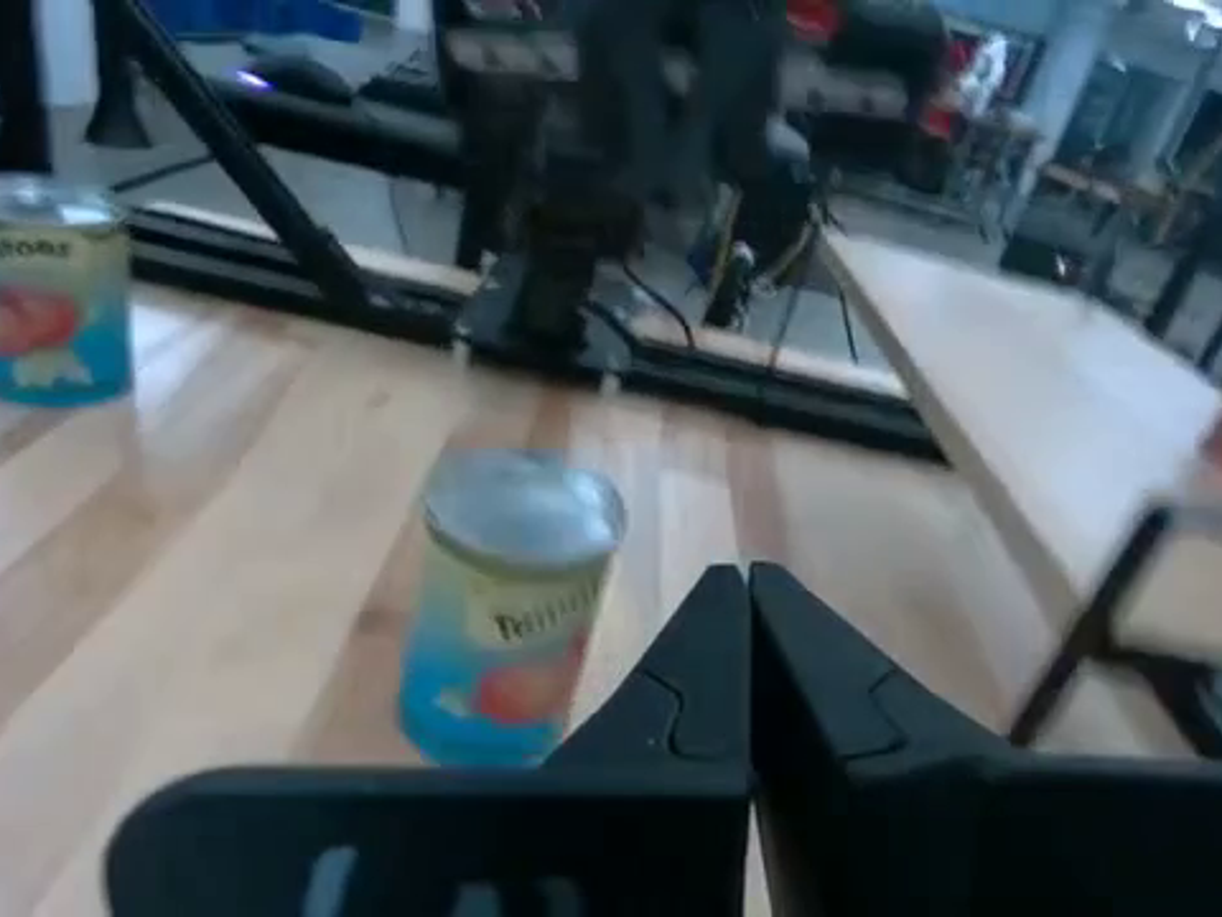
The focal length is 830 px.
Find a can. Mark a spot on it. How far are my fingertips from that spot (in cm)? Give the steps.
Where the fingertips would meet: pixel (734, 603), depth ≈ 10.9 cm
Can: pixel (523, 513), depth ≈ 26.5 cm
Forward = object depth − fingertip depth = 26.5 − 10.9 = 15.6 cm
Right of the fingertips ≈ -5.2 cm
Down from the fingertips ≈ -0.2 cm
Total distance = √(forward² + right² + down²) = √(15.6² + (-5.2)² + (-0.2)²) = 16.4 cm
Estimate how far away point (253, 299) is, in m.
0.582
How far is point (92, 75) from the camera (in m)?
3.527
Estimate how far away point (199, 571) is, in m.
0.349
